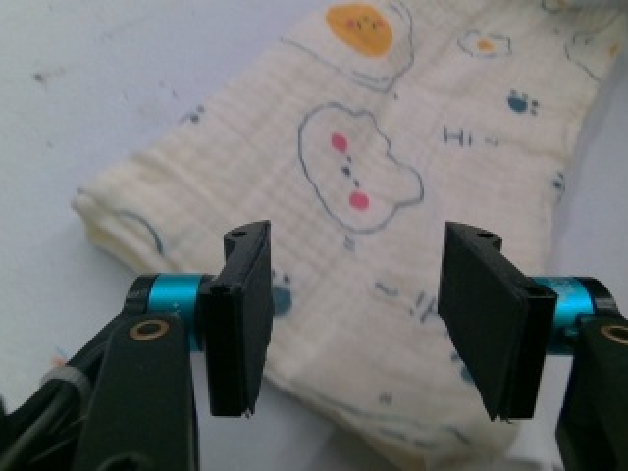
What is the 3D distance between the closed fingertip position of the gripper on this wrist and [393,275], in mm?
43

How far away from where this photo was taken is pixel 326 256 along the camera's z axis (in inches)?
6.00

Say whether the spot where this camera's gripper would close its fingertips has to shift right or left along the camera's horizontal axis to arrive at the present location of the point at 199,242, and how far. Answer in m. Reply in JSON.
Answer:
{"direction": "left", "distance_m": 0.047}

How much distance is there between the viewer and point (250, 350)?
0.077m

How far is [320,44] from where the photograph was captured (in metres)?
0.191

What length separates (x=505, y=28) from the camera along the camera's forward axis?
256 millimetres

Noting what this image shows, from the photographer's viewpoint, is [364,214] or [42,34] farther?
[42,34]

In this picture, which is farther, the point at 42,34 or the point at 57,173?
the point at 42,34

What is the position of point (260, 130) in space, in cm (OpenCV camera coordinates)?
(-2.0, -4.0, 16.1)

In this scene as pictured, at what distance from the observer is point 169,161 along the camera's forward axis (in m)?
0.144

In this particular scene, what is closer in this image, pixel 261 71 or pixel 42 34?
pixel 261 71

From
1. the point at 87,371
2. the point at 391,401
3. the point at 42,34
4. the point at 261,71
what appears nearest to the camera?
the point at 87,371

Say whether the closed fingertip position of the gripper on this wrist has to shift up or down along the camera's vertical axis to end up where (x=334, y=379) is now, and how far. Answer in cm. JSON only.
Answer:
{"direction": "down", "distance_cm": 3.6}

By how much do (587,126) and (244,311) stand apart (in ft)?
0.710

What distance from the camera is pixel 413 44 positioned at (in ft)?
0.717

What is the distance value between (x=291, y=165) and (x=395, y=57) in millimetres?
91

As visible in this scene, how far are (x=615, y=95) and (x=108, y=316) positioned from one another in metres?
0.270

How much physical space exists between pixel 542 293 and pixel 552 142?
0.530ft

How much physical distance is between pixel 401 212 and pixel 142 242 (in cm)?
9.5

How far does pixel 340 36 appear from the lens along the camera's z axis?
196 mm

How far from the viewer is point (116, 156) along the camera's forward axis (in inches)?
6.62

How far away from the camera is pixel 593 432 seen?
0.064 metres

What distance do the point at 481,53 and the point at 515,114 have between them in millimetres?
50

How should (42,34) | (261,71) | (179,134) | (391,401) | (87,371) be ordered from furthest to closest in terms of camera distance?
1. (42,34)
2. (261,71)
3. (179,134)
4. (391,401)
5. (87,371)

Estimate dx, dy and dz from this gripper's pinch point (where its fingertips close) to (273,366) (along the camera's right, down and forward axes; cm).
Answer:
(-2.2, 3.2, 1.5)

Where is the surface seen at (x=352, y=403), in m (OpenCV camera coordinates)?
(0.011, 0.050, 0.126)

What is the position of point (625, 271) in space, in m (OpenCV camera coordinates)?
(0.123, 0.014, 0.166)
